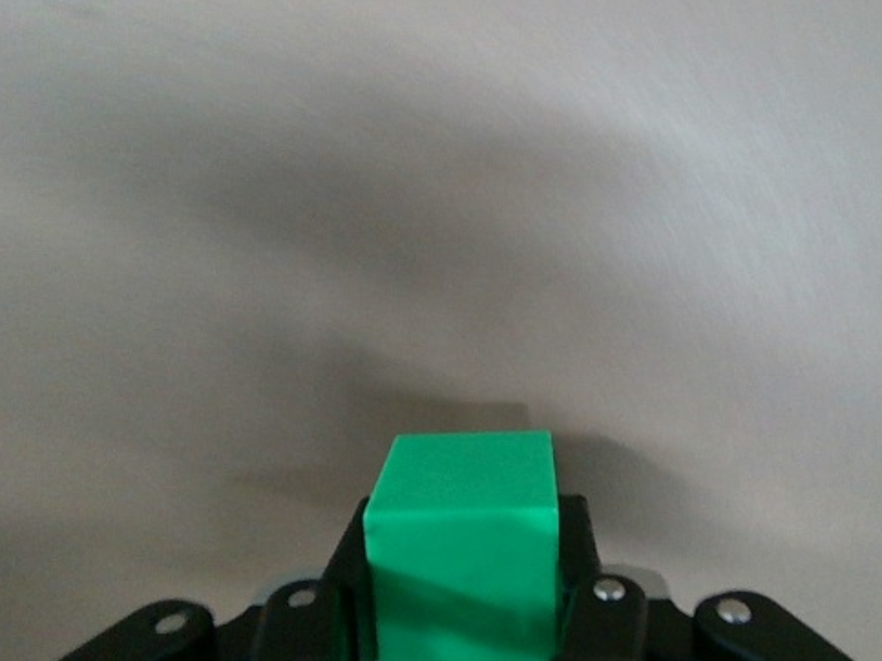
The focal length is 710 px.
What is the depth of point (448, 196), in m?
0.167
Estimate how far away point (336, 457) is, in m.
0.178
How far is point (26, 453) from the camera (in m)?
0.182
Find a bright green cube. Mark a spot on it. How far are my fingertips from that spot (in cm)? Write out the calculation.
Where the fingertips would meet: pixel (473, 534), depth ≈ 16.4 cm
Bright green cube: pixel (464, 506), depth ≈ 12.6 cm
Ahead = object depth − fingertip depth = 12.6 − 16.4 = -3.8 cm
Right of the fingertips ≈ 0.1 cm
Down from the fingertips ≈ -1.9 cm
Distance = √(ahead² + right² + down²) = √((-3.8)² + 0.1² + (-1.9)²) = 4.2 cm
